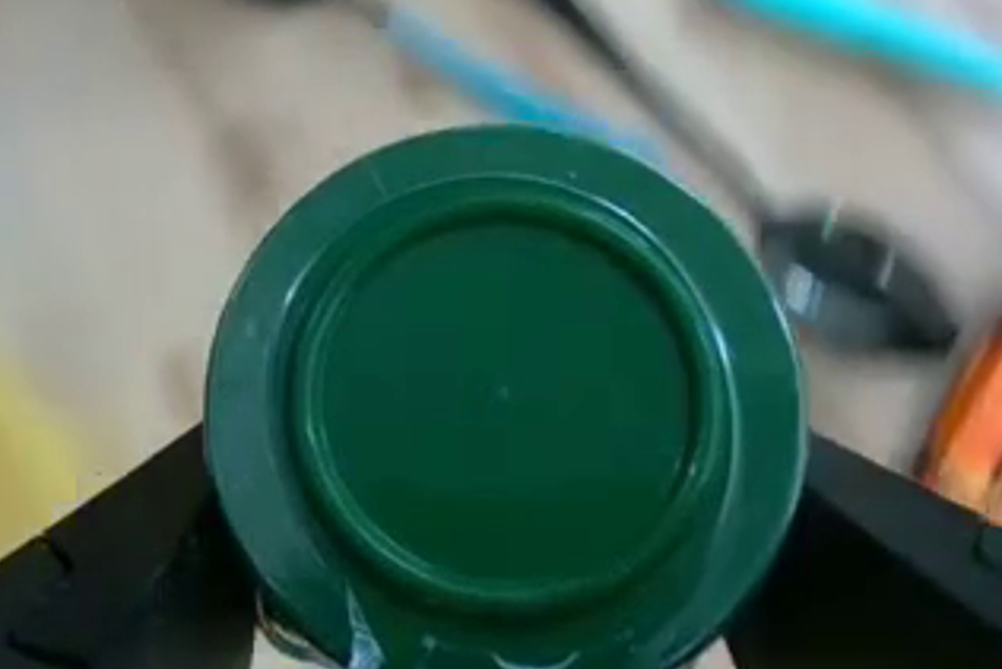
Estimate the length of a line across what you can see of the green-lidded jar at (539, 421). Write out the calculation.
Actual size ≈ 4.3 cm
Edges: (207, 421), (803, 421)
Size in pixels = 803 - 207 = 596 px
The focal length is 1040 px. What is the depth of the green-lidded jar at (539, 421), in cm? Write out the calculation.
Distance = focal length · actual size / size in pixels = 1040 · 4.3 / 596 = 7.5 cm
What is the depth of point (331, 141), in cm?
36.5
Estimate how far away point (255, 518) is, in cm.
7.4
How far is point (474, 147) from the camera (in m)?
0.08
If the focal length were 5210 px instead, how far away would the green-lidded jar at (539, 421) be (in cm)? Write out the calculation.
Distance = focal length · actual size / size in pixels = 5210 · 4.3 / 596 = 37.6 cm
